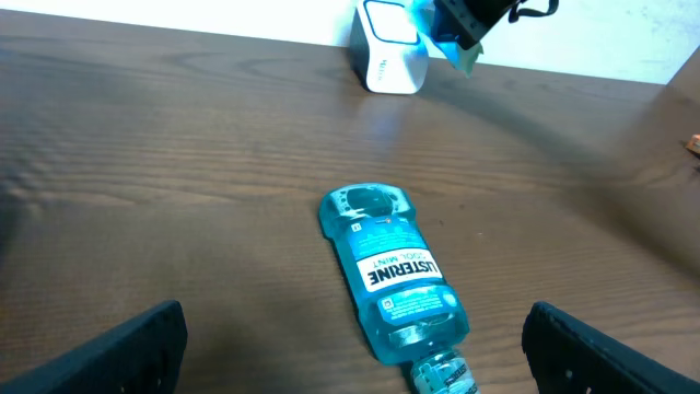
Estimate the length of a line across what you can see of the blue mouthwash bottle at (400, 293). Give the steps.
Real size: about 6.3 cm
Opposite edges: (358, 314), (442, 274)
Apparent size = sqrt((442 - 358)^2 + (314 - 274)^2) = 93 px
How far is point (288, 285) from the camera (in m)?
0.252
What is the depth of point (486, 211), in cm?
35.8
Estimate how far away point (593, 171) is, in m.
0.467
